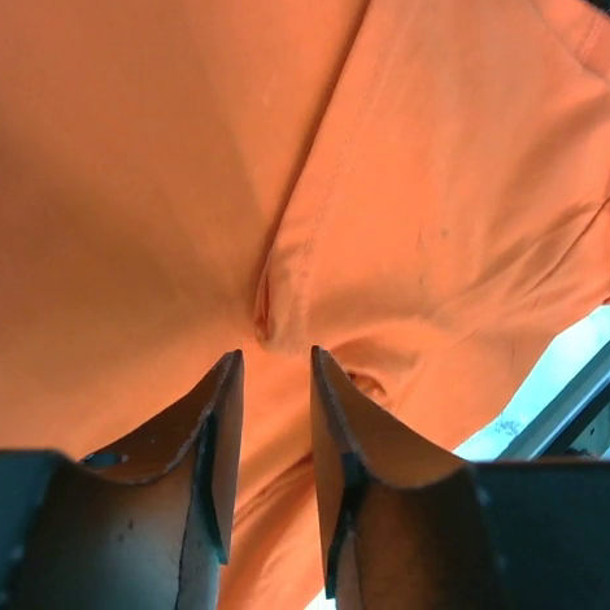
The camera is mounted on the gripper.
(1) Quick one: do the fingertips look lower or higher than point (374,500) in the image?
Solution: Higher.
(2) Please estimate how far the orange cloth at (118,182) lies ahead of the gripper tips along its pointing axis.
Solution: Approximately 1.1 inches.
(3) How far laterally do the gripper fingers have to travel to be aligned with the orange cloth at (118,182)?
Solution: Left by 1.6 inches.
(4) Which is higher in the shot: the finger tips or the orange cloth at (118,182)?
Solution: The orange cloth at (118,182).
